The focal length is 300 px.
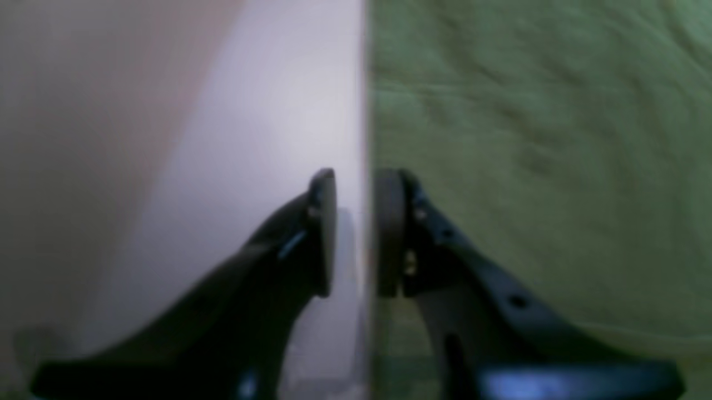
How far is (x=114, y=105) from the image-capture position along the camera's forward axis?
196 mm

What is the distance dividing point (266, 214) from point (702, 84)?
0.238 meters

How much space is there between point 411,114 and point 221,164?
11.7cm

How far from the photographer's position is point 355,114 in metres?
0.172

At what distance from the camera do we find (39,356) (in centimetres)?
19.8

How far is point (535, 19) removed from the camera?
0.525ft

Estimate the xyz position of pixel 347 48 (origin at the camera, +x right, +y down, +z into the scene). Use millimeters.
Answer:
(-8, -89, 174)

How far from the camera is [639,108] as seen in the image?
0.151 meters

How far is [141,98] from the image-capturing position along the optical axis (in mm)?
193

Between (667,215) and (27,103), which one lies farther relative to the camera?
(27,103)

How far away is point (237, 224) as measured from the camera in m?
0.181

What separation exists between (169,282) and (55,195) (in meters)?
0.103

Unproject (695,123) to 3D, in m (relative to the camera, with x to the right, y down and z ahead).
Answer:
(0.165, -0.040, 0.146)

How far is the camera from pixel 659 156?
0.148 meters

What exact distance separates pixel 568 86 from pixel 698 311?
0.422 ft

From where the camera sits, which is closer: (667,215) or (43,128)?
(667,215)

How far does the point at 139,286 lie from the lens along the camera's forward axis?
0.621 ft

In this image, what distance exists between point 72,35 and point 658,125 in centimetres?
35.9

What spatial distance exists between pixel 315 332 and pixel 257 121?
0.421ft

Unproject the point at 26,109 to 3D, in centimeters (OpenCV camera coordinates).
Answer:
(-23.4, -6.5, 20.6)
